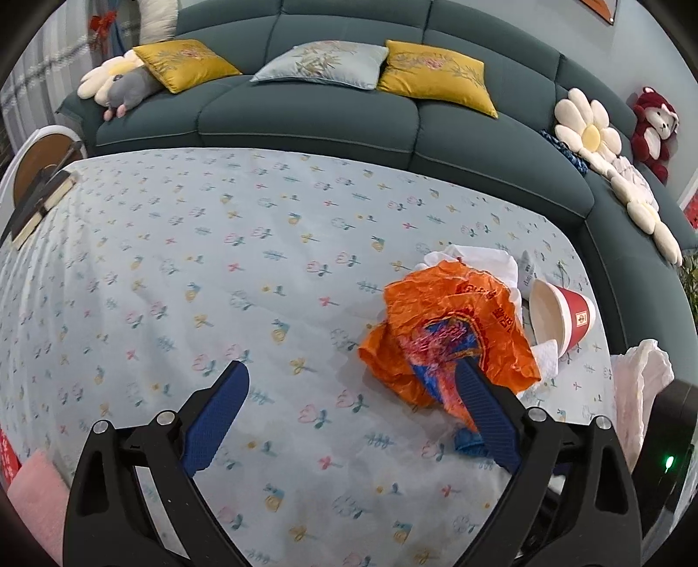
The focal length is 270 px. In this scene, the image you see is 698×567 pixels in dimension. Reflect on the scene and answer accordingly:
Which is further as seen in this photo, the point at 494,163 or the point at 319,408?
the point at 494,163

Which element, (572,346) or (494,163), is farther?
(494,163)

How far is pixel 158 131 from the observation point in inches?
26.15

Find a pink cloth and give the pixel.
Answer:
(31, 493)

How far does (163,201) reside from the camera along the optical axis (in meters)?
0.293

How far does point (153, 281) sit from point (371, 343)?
22.7 centimetres

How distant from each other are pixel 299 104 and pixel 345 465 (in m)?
0.823

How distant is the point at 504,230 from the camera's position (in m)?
0.327

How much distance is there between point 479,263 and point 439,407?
140 millimetres

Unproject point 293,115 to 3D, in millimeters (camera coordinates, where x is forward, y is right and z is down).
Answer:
(649, -160, -480)

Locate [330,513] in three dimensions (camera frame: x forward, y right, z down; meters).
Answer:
(0.138, -0.014, 0.163)

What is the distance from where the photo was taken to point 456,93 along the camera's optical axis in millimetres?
684

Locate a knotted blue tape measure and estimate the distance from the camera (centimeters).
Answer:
(467, 441), 16.8 centimeters

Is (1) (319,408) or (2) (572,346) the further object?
(2) (572,346)

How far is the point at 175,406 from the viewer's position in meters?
0.166

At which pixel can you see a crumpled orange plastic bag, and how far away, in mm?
[453, 314], 166 mm

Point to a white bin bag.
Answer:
(641,392)

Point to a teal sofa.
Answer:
(349, 114)

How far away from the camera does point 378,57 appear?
745 mm

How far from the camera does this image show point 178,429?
0.207ft

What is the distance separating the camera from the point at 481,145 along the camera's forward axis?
635 millimetres

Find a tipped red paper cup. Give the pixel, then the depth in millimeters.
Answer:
(567, 314), 199 millimeters

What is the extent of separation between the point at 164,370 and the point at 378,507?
201 millimetres
